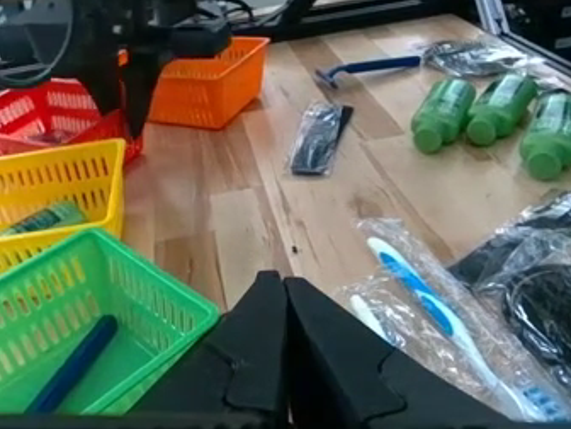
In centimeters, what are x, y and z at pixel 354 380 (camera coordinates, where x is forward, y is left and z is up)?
(6.7, -0.8, -2.0)

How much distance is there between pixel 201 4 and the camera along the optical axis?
0.792 metres

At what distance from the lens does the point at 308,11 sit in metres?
0.808

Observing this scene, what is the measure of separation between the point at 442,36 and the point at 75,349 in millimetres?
646

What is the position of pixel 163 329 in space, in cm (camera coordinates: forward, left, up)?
(31.0, 7.0, -6.6)

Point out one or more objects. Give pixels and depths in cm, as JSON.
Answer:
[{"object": "green basket", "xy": [7, 351], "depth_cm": 31.3}]

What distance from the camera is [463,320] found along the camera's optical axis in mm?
331

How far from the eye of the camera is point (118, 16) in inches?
15.39

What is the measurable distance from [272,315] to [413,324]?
0.262 m

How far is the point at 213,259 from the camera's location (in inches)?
15.97

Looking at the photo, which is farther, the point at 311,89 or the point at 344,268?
the point at 311,89

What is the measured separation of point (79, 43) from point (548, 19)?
74.9 cm

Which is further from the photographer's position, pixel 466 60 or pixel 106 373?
pixel 466 60

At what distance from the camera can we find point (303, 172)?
1.620ft

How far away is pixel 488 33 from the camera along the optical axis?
2.499 feet

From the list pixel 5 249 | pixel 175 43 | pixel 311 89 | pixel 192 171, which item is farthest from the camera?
pixel 311 89

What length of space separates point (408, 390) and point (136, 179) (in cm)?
47.9

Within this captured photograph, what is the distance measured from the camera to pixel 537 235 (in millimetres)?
376
